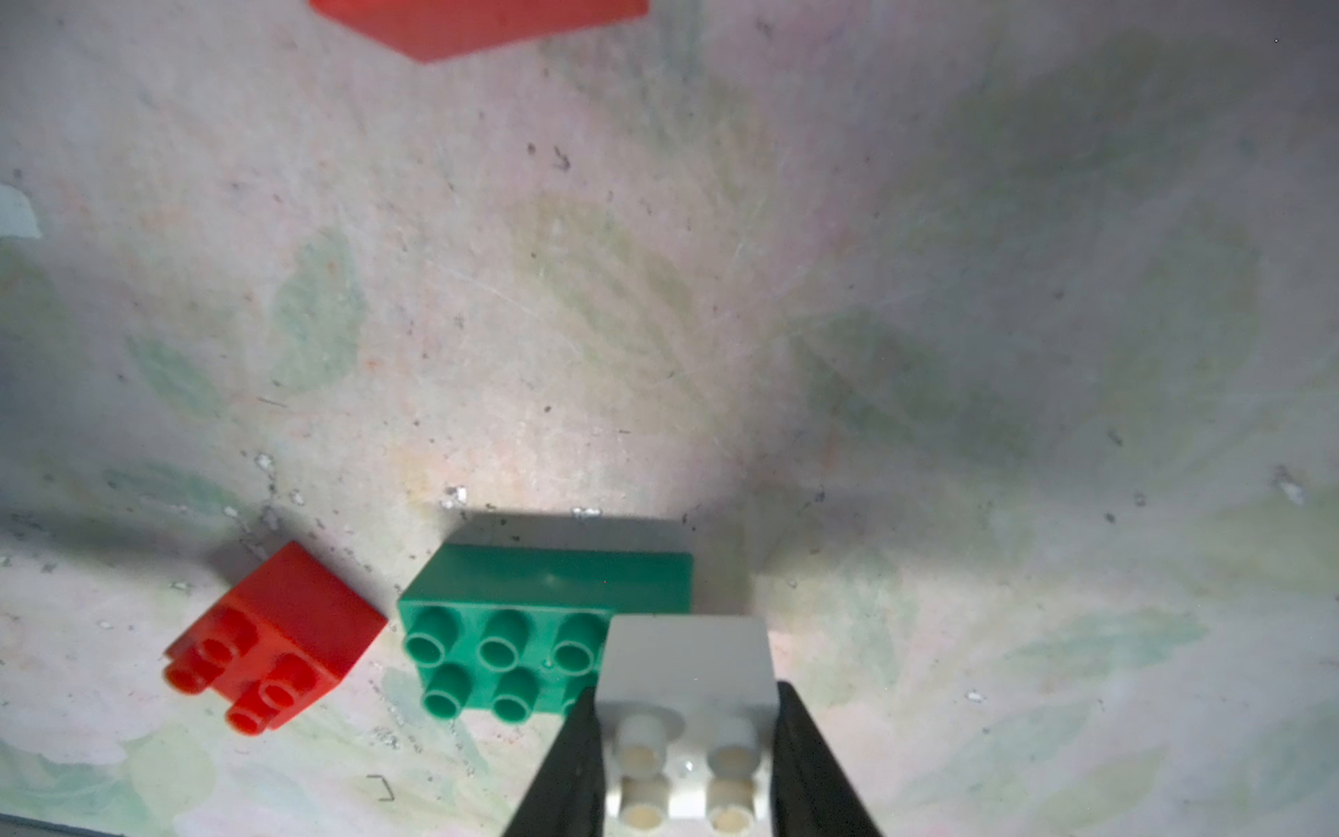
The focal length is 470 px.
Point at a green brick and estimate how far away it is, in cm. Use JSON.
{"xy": [504, 614], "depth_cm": 9.9}
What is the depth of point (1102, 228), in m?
0.08
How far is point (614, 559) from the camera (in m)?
0.11
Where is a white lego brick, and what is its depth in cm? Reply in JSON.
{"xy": [685, 692], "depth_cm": 7.9}
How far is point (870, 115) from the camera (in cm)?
7.7
